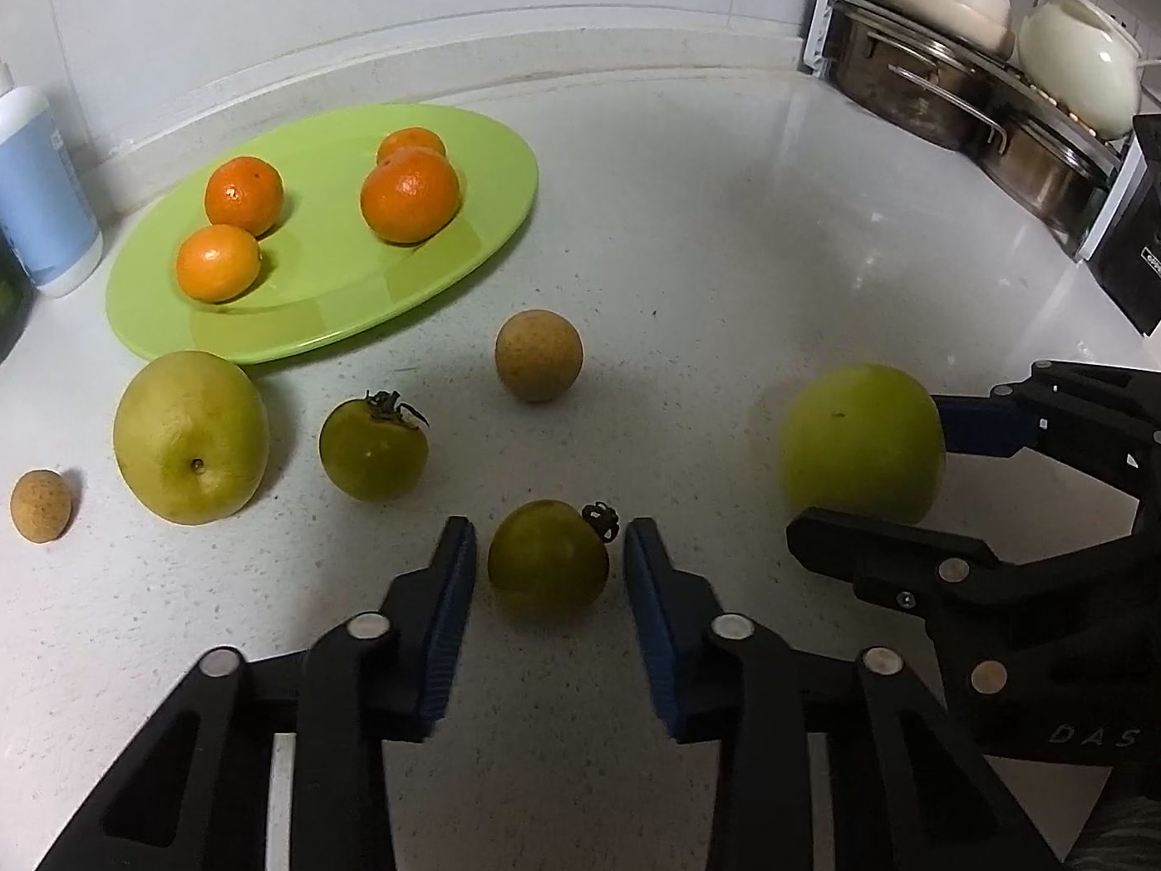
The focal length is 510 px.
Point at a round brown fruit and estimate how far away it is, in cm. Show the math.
Pixel: (539, 355)
Opposite edges: (504, 322), (570, 388)
Apparent size = √((570 - 504)² + (388 - 322)²) = 93 px
Real size ≈ 2.8 cm
Distance from the camera = focal length · real size / apparent size = 510 · 2.8 / 93 = 15.4 cm
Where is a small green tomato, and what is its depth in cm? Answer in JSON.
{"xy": [549, 558], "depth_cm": 10.8}
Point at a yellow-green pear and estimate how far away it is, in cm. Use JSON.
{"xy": [192, 449], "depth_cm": 10.8}
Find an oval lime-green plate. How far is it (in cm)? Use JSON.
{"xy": [473, 237], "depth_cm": 18.8}
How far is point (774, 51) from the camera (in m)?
0.447
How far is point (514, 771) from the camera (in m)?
0.097
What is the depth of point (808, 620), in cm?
12.0
